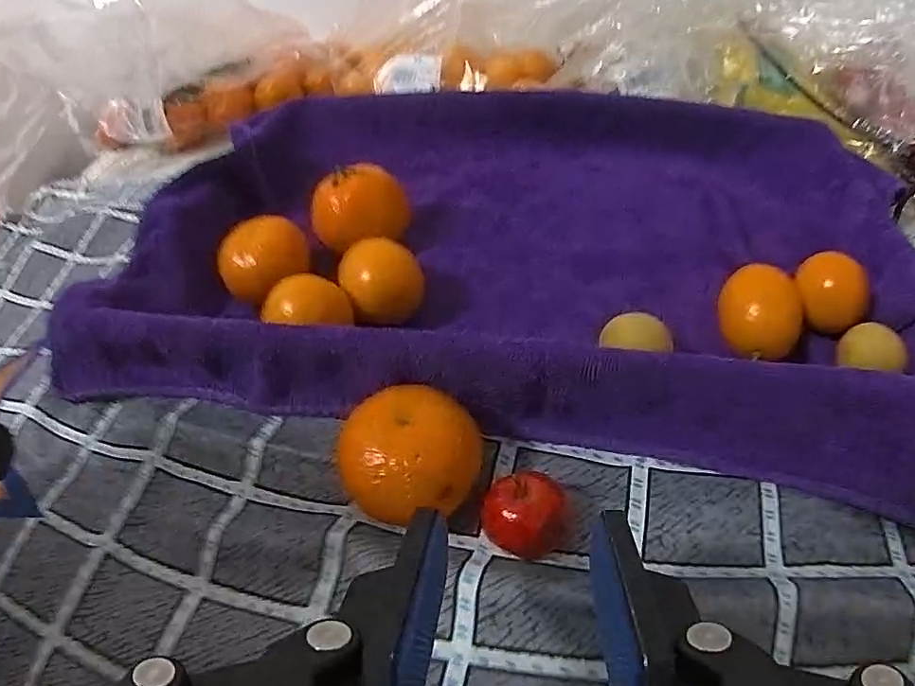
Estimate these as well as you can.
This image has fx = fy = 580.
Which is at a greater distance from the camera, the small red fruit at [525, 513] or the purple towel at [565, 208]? the purple towel
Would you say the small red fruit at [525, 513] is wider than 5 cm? no
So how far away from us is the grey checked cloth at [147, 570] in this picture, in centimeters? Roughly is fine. 15 cm
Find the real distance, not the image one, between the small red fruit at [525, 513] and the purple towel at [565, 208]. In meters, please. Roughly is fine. 0.17 m
